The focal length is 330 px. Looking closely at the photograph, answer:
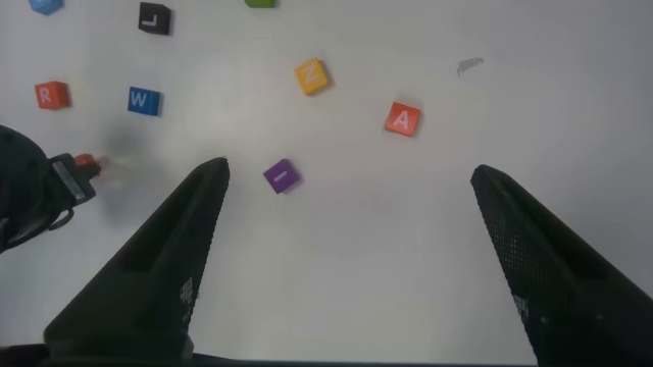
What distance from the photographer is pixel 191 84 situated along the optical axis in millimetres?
394

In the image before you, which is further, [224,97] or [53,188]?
[224,97]

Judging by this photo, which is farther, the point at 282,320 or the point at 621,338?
the point at 282,320

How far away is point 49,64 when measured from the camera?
16.48 inches

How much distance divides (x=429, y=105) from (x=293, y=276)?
25.5 cm

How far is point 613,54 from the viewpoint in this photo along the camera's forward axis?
327 mm

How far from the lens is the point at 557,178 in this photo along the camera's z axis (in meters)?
0.350

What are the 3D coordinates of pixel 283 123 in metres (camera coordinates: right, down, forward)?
(-0.047, -0.073, 0.384)

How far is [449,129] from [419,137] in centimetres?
3.2

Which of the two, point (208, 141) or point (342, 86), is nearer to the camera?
point (342, 86)

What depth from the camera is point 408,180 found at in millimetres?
373

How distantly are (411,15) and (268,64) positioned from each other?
16.4 centimetres

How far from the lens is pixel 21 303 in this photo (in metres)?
0.472

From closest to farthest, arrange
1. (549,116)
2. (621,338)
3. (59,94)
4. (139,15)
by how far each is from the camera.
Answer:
(621,338) → (549,116) → (139,15) → (59,94)

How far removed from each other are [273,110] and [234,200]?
0.119 meters

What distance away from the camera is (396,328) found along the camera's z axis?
1.307 feet

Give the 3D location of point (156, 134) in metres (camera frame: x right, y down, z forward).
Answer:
(-0.208, -0.066, 0.409)

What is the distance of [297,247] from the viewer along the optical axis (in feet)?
1.320

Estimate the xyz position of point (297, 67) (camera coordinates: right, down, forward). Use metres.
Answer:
(-0.029, -0.130, 0.359)

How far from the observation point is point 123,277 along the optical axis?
77 mm

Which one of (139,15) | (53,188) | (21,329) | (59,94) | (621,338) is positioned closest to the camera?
(621,338)

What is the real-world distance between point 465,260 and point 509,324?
0.092 meters

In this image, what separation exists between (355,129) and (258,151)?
0.117m
